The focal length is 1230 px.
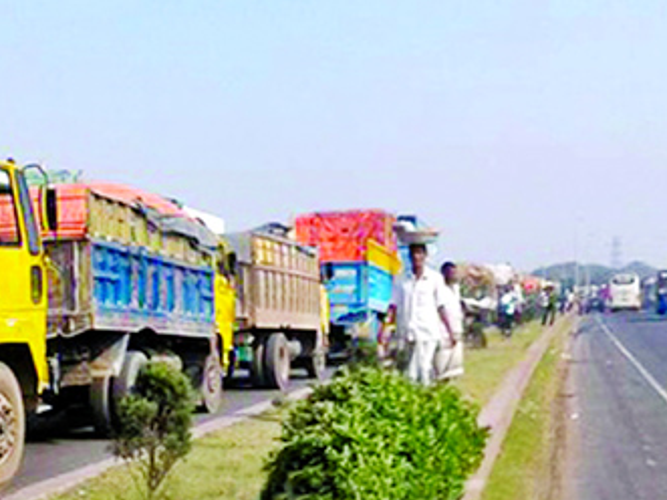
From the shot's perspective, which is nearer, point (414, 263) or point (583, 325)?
point (414, 263)

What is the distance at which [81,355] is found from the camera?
40.7 feet

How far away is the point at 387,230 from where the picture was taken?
2811cm

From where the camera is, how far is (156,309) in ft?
45.2

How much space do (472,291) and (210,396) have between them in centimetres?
2689

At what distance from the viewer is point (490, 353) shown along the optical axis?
1215 inches

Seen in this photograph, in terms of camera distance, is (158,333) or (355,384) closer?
(355,384)

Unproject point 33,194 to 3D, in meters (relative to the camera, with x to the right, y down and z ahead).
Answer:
(-2.69, -0.50, 10.84)

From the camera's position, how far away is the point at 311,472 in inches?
297

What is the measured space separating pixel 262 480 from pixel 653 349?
28.3 metres

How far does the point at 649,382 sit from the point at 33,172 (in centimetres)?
1612

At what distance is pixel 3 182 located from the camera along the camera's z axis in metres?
9.96

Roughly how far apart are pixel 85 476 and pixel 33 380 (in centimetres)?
135

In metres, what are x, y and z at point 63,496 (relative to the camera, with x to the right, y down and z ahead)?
(-1.89, 1.74, 8.46)

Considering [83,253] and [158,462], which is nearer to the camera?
[158,462]

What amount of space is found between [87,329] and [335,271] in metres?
15.0

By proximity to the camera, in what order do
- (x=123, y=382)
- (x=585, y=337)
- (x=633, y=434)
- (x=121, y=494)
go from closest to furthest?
1. (x=121, y=494)
2. (x=123, y=382)
3. (x=633, y=434)
4. (x=585, y=337)

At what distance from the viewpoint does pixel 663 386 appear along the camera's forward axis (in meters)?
22.8

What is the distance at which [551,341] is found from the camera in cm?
4152

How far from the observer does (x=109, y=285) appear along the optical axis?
1220cm

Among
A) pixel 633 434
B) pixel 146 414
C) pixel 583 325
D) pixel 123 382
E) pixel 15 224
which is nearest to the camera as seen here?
pixel 146 414

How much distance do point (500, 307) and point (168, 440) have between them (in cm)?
3855

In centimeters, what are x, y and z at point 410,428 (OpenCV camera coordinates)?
(53, 124, 857)
